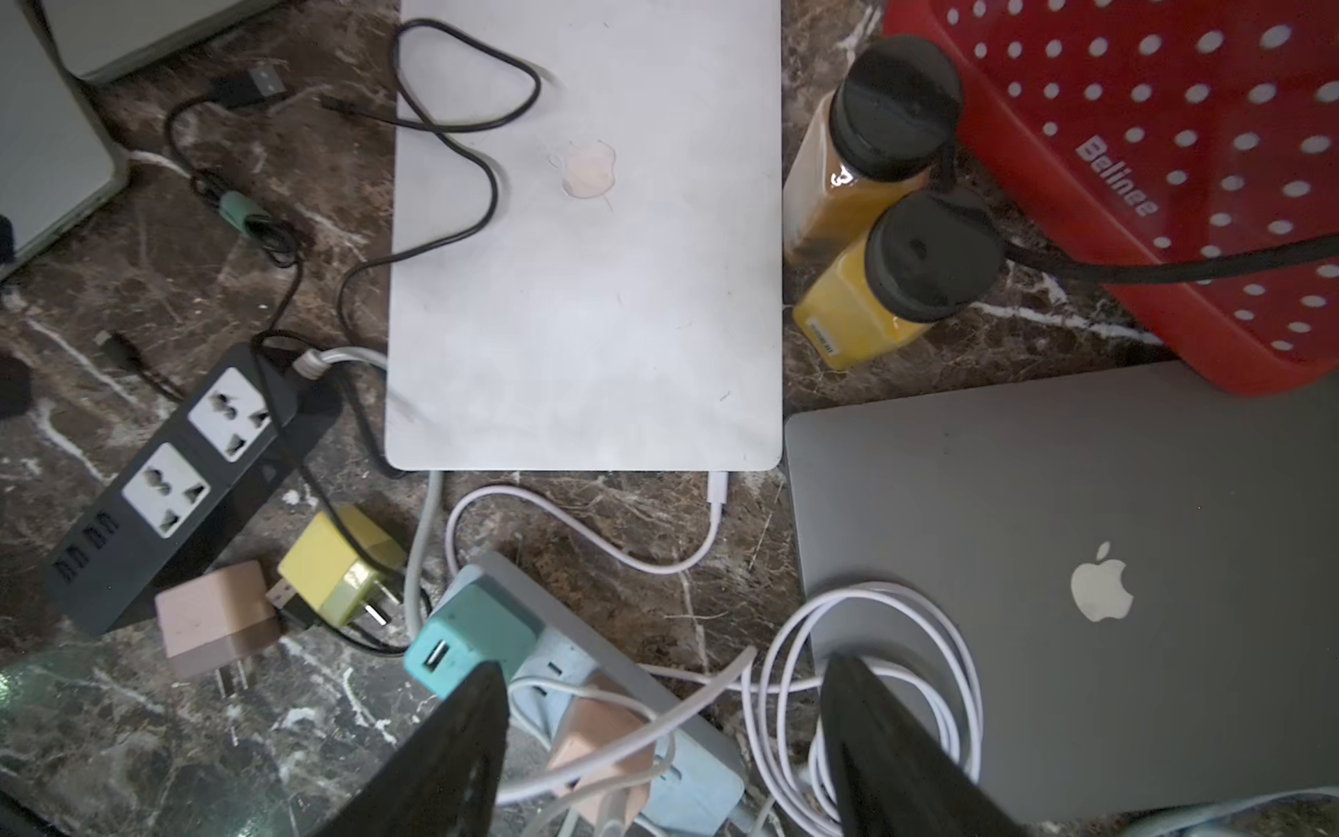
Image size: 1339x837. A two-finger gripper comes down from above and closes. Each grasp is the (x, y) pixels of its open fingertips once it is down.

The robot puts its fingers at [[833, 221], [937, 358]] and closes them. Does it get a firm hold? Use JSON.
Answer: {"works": true}

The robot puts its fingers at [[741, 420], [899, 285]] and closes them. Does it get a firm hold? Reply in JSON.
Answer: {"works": false, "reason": "finger_hits_object"}

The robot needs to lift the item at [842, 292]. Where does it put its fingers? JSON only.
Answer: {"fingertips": [[808, 249], [971, 329]]}

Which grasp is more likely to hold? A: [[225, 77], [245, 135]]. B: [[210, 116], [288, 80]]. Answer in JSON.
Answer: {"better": "A", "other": "finger_hits_object"}

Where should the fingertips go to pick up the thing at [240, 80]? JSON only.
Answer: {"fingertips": [[241, 55], [257, 142]]}

